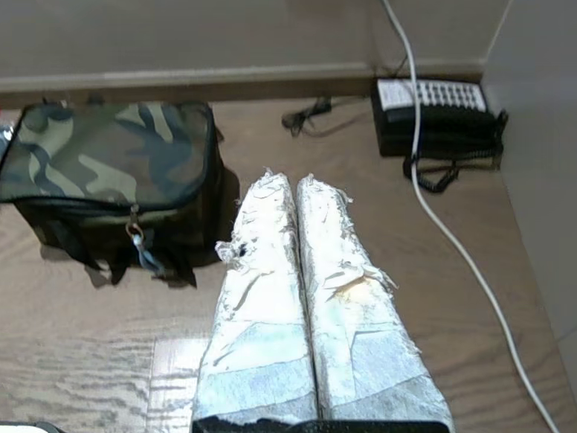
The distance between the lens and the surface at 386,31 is 86.8 centimetres.
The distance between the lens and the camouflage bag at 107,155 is 68.6 centimetres.
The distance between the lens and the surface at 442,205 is 84.8 centimetres.
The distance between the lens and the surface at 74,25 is 81.9 centimetres.
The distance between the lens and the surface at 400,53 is 91.0 centimetres.
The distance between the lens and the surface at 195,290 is 76.2 centimetres.
